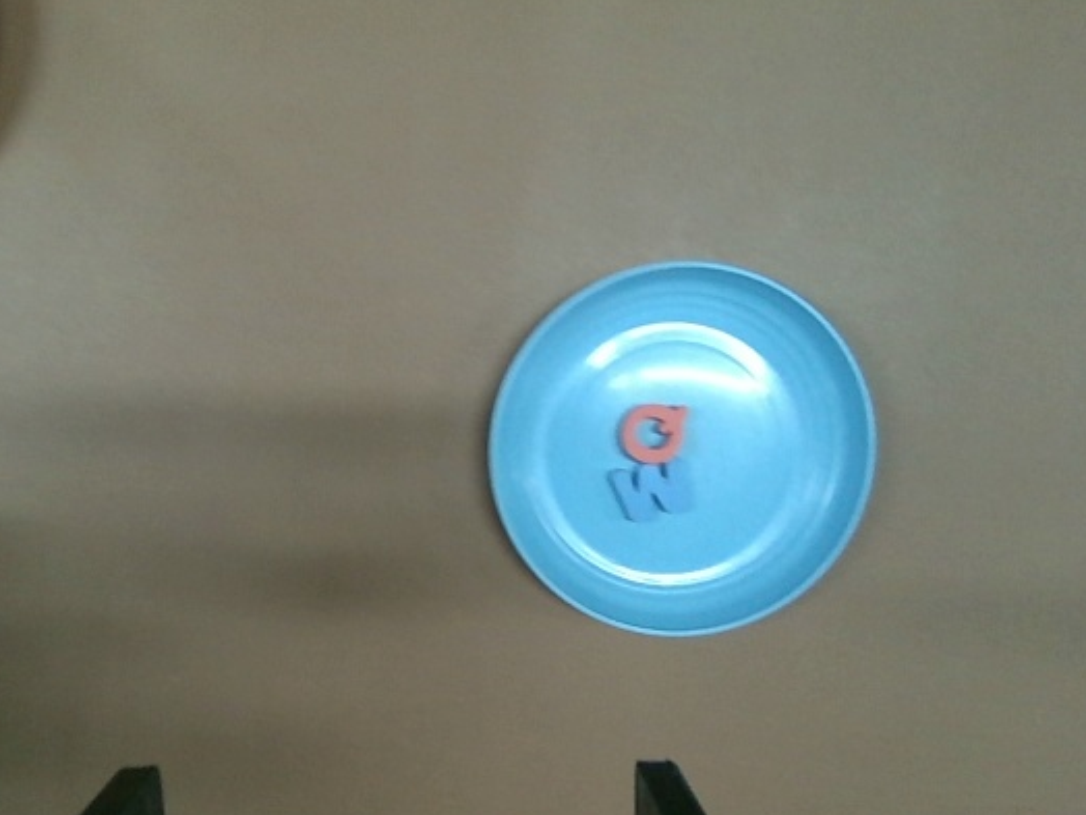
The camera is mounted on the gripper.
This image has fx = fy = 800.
Judging by the image, how wide do you think the blue plate at pixel (682,453) is in centimetres?
19.7 centimetres
Give me the range from the camera to the blue plate at pixel (682,453). (Unit: centimetres)
43.6 centimetres
